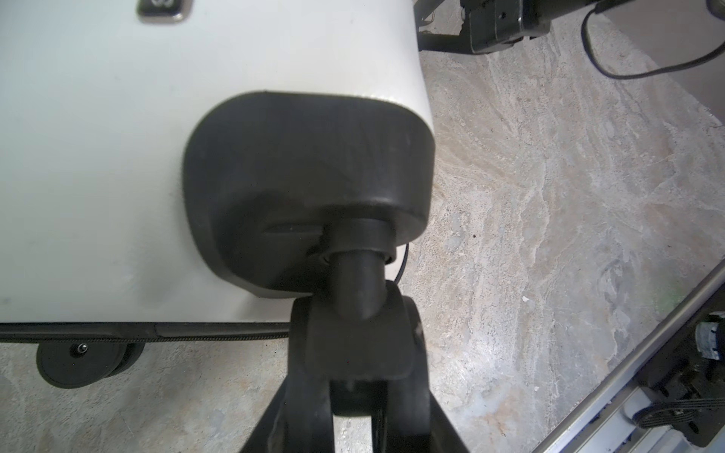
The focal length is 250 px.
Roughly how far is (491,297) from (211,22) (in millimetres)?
304

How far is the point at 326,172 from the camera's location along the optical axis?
0.061 metres

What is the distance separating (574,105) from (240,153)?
18.10 inches

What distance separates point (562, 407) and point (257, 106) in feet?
1.165

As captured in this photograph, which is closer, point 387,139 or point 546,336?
point 387,139

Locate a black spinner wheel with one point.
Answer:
[82, 364]

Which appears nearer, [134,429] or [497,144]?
[134,429]

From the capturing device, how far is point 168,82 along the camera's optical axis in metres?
0.068

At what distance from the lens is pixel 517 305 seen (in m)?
0.275

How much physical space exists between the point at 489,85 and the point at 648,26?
0.929ft

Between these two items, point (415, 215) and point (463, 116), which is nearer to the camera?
point (415, 215)

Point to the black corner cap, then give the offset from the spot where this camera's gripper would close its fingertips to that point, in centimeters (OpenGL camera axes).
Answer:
[306, 176], offset (-1.0, 6.5, 3.4)

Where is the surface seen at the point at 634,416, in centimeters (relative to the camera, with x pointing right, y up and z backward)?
(27.8, -16.2, -24.7)

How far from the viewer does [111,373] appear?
22.6cm

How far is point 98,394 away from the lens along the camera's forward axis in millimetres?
238

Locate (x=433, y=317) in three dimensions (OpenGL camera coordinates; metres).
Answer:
(0.087, -0.078, -0.268)

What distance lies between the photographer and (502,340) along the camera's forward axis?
0.265m

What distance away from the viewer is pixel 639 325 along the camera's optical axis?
276mm

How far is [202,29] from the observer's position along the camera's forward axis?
69mm
